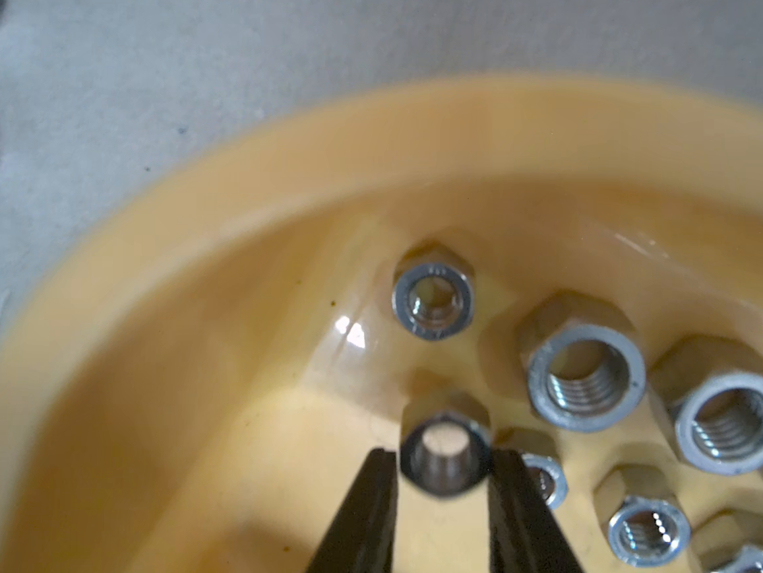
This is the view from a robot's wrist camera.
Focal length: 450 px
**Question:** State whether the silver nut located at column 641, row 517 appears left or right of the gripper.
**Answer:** Right

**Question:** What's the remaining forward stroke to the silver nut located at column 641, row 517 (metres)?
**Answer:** 0.007 m

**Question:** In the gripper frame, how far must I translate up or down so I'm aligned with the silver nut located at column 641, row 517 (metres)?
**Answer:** Down 0.022 m

